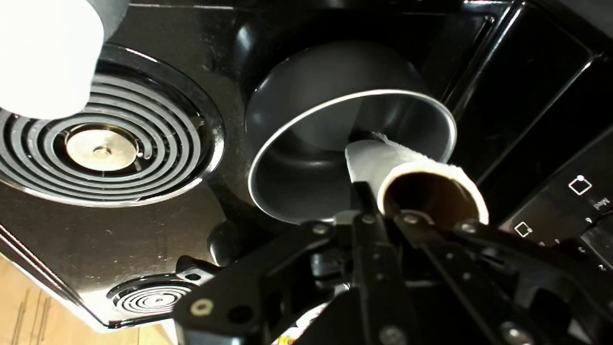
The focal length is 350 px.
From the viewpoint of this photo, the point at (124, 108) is 32 cm away.
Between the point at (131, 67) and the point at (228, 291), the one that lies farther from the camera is the point at (131, 67).
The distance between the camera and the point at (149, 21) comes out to 27 cm.
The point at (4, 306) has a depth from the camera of 153 cm.
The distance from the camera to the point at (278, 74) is 31 cm.
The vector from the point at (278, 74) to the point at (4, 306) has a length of 190 cm.
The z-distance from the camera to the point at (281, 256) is 11 cm.
